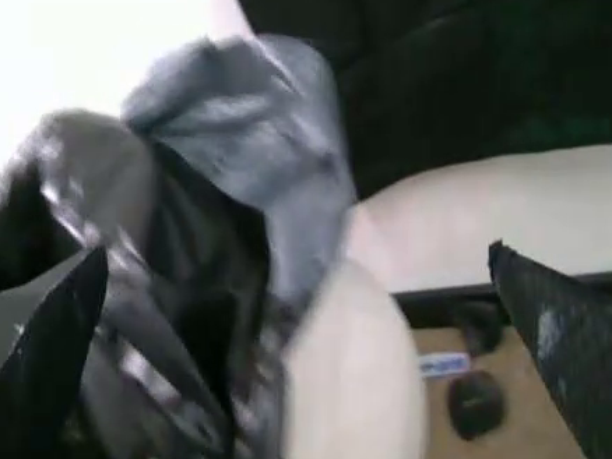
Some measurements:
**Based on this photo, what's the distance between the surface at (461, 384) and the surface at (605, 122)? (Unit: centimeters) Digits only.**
27.7

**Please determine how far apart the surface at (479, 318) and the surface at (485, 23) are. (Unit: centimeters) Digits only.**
30.6

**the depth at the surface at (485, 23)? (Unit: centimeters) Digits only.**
36.6

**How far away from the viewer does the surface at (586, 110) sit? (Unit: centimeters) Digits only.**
38.0

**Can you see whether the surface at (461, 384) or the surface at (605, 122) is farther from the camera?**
surface at (461, 384)

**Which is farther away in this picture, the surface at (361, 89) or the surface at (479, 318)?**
surface at (479, 318)

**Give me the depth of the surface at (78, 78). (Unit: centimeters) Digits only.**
55.2

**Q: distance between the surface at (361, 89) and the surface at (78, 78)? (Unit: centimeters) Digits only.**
36.5

